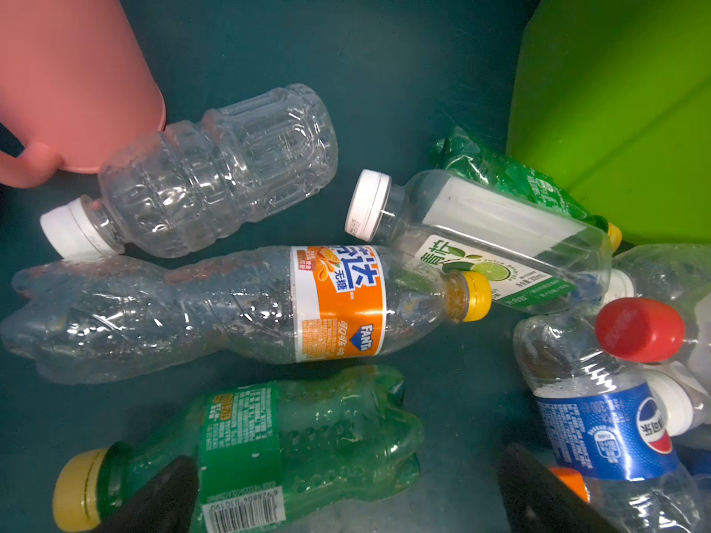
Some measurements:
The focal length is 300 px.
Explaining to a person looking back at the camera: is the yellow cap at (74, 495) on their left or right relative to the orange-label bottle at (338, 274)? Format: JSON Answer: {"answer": "right"}
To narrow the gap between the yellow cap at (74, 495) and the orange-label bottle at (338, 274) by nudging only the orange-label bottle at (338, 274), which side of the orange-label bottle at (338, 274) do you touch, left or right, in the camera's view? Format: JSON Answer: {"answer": "right"}
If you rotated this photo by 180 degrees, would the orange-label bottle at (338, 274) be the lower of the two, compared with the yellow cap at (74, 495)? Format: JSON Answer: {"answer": "yes"}
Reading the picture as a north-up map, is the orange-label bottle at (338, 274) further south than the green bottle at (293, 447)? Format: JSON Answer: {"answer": "no"}
